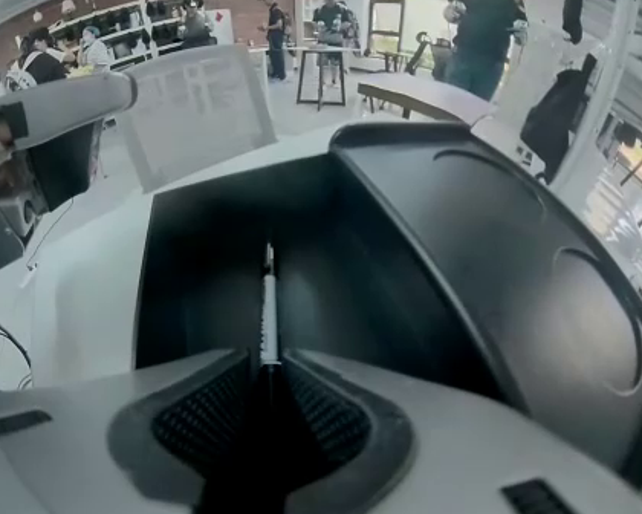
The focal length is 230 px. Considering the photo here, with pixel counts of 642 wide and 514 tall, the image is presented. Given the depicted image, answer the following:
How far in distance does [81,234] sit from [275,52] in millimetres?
4823

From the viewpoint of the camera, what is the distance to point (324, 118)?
245.8cm

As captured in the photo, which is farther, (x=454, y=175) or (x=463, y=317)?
(x=454, y=175)

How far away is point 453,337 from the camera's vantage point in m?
0.091

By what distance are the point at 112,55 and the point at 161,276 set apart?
4.453 meters

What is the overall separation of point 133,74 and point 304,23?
5.153 metres

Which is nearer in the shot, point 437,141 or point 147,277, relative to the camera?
point 147,277

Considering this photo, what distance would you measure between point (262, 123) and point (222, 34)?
4.405 metres

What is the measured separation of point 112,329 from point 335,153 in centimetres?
20.6

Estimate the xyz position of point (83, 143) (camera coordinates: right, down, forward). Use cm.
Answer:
(-16.5, -8.0, 9.7)

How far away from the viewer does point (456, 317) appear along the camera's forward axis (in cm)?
8.7

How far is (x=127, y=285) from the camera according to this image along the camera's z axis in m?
0.147

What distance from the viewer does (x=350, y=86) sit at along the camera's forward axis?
130.51 inches

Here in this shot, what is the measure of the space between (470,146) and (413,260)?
14.3 centimetres

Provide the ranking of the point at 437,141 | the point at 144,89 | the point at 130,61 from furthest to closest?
the point at 130,61 > the point at 144,89 > the point at 437,141

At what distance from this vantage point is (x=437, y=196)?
124 mm

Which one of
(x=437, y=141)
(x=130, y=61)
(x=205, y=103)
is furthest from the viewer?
(x=130, y=61)

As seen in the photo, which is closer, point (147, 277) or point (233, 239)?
point (147, 277)

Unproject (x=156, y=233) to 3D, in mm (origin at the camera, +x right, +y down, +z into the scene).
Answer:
(-96, -13, 113)

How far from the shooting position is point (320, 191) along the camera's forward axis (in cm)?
17.3

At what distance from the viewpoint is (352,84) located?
3.361m

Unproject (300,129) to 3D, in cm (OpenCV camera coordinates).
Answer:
(-18.3, -136.7, 224.8)

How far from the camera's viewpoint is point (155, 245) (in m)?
0.108
